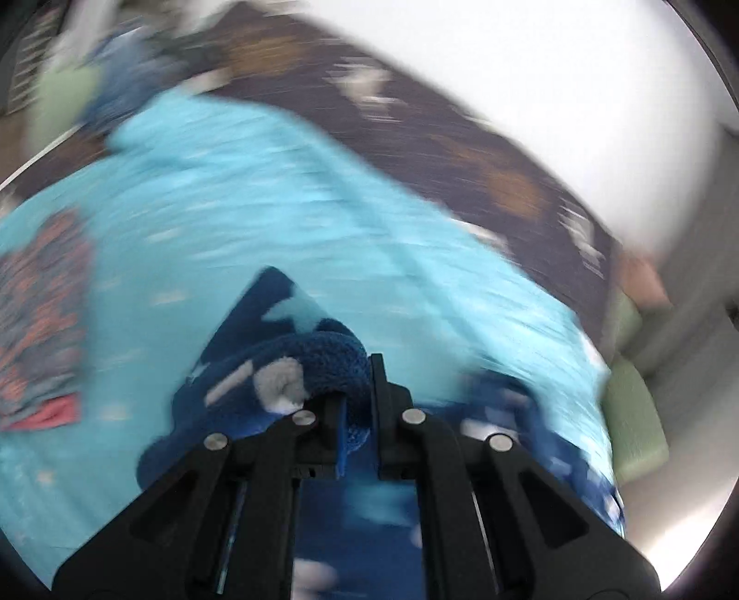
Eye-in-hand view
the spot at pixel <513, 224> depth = 74 centimeters
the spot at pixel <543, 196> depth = 79 centimeters
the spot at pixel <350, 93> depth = 69 centimeters
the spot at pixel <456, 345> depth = 50 centimeters
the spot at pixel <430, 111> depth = 74 centimeters
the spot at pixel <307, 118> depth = 66 centimeters
